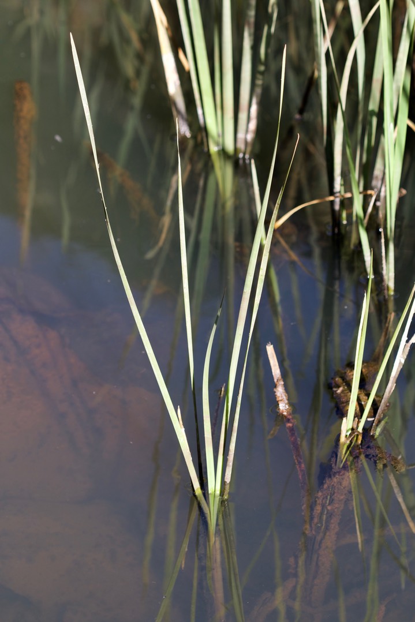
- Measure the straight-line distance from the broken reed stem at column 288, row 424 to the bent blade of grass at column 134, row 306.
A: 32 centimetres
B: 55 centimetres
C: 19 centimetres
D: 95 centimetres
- A
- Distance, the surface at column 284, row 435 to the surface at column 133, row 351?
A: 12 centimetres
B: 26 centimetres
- B
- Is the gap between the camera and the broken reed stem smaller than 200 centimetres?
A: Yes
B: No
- A
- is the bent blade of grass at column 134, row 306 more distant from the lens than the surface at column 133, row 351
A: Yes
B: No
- B
